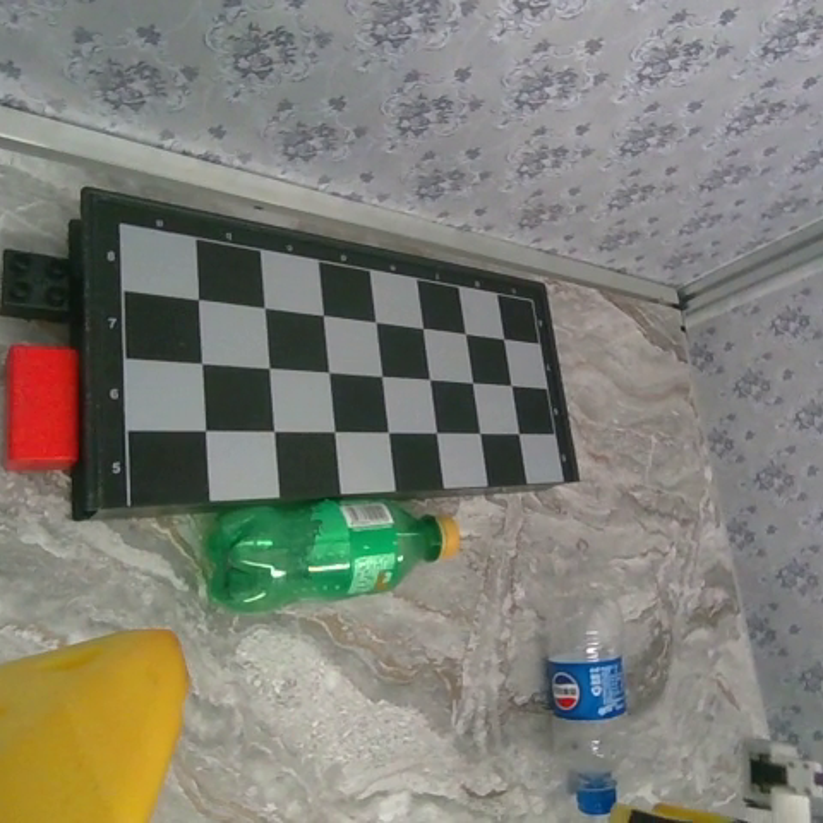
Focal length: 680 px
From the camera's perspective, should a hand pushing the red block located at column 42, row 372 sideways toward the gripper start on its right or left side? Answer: left
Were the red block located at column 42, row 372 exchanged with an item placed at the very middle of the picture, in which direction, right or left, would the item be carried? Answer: left
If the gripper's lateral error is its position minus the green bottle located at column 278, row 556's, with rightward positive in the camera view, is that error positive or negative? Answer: positive
